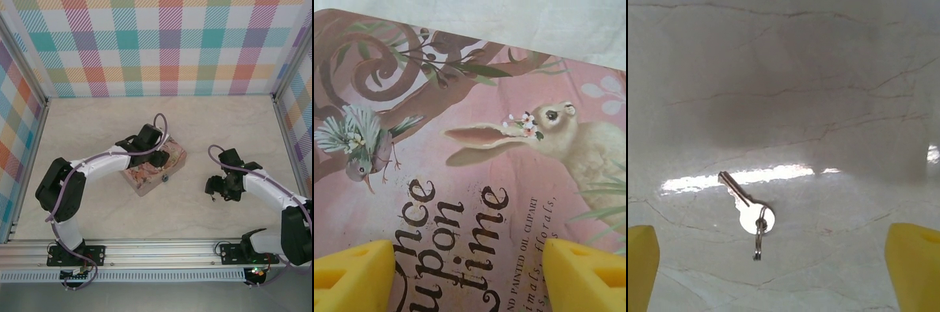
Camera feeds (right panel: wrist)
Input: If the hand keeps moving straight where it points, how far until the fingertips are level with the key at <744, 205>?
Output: 30 millimeters
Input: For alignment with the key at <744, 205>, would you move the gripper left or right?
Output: left
